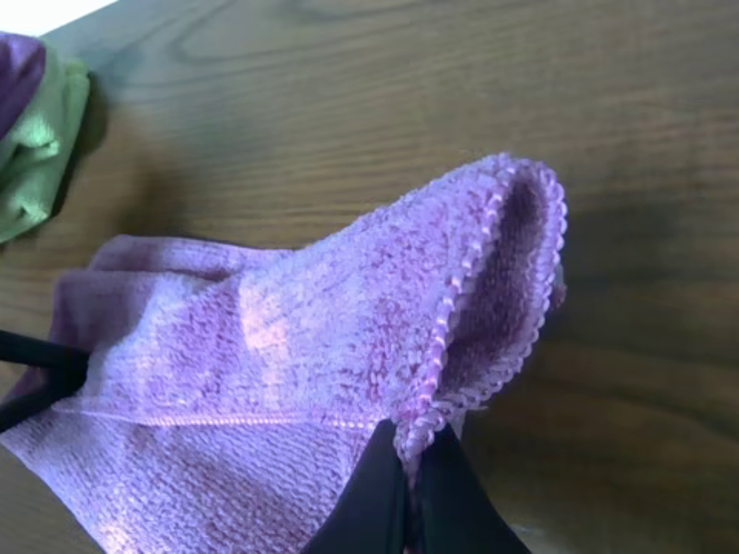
What is the distance between the camera and the spot at pixel (633, 126), in millimeters? Roughly is fine. Leave out the unit. 171
What is the depth value of the spot at pixel (591, 462), in millimeters? Roughly is fine. Leave out the unit. 137
Work out how far the spot at pixel (733, 133) is from the camera's viewpoint. (Unit: millimeters) Roughly is fine. Leave out the unit. 152
Compare the spot at pixel (539, 36) with the spot at pixel (542, 505): which one is closer to the camera? spot at pixel (542, 505)
How far into the scene is the spot at pixel (507, 474), counting from the camera, in millimeters? Roughly is fine. Leave out the unit. 147
Depth reading at the spot at pixel (672, 323), in millimeters? Roughly is fine. Leave out the unit. 140
